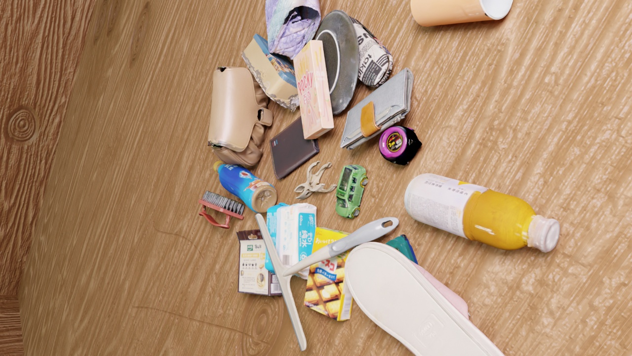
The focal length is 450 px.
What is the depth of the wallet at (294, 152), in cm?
89.8
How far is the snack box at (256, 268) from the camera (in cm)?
90.1
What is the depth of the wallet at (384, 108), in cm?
70.8
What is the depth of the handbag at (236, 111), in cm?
94.3
